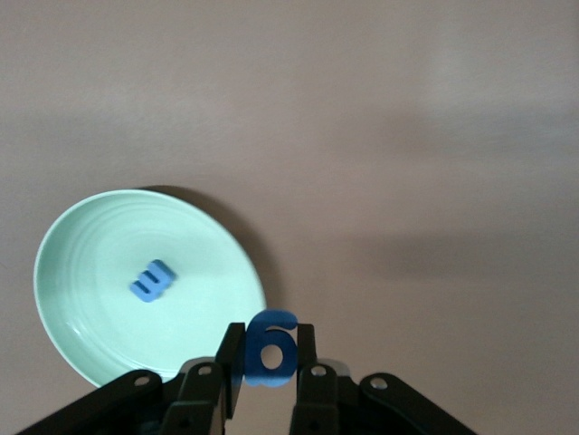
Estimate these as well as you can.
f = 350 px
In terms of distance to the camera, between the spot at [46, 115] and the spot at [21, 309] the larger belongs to the spot at [21, 309].
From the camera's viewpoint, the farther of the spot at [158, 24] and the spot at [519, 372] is the spot at [519, 372].
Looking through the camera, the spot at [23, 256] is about 31.9 cm away.
